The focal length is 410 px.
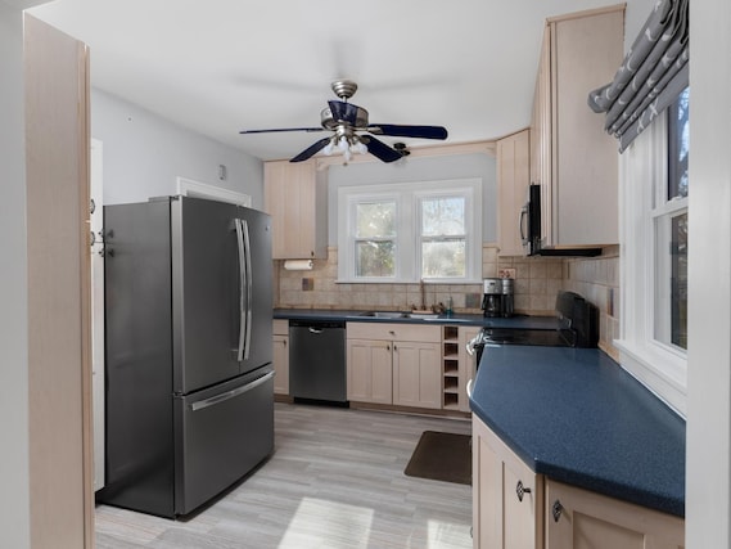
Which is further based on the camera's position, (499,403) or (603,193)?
(603,193)

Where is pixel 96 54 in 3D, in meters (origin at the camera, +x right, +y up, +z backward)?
(-1.46, 1.19, -2.24)

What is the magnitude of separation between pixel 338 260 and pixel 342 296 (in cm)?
40

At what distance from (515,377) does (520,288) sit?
2.41 meters

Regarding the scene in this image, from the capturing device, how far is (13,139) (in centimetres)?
85

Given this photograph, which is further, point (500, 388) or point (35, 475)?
point (500, 388)

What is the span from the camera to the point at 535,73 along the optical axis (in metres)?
2.49

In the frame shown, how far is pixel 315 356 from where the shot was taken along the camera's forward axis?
3.93 m

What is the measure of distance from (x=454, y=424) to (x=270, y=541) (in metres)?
1.93

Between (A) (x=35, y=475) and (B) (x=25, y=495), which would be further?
(A) (x=35, y=475)

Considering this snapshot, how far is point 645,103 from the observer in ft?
4.26

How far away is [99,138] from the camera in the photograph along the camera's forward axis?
2649 millimetres

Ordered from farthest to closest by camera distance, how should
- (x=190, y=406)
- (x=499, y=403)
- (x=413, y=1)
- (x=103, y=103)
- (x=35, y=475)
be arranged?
(x=103, y=103), (x=190, y=406), (x=413, y=1), (x=499, y=403), (x=35, y=475)

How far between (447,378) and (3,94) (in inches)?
136

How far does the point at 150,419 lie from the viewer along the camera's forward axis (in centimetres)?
227

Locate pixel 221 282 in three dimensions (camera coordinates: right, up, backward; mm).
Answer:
(-844, -46, -2416)

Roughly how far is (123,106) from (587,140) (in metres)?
2.89

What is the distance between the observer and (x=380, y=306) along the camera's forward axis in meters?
4.37

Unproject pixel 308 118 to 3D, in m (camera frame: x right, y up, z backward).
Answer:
(-0.44, 1.21, -3.18)

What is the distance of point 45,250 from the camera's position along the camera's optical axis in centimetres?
109

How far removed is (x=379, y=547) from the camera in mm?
1977

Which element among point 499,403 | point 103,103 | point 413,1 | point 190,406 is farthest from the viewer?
point 103,103

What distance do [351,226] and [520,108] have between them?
6.78 ft
